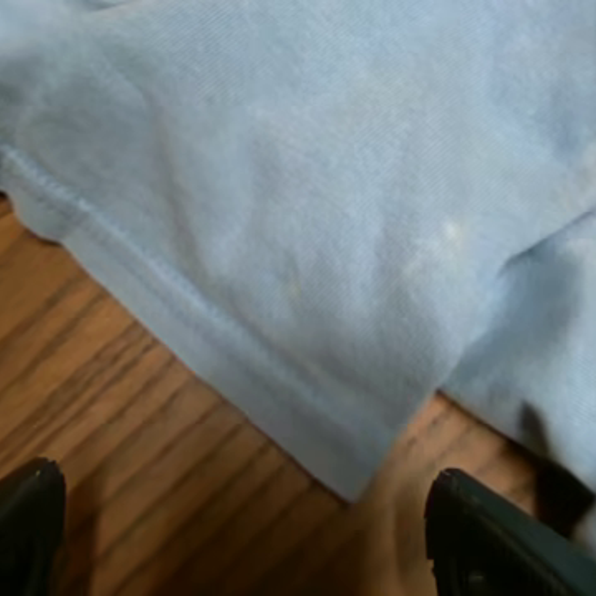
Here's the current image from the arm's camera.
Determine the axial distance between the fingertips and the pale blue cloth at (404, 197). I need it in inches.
approx. 1.4 inches

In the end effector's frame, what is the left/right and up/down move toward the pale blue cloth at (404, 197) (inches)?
1.2 inches to the right, 1.7 inches up

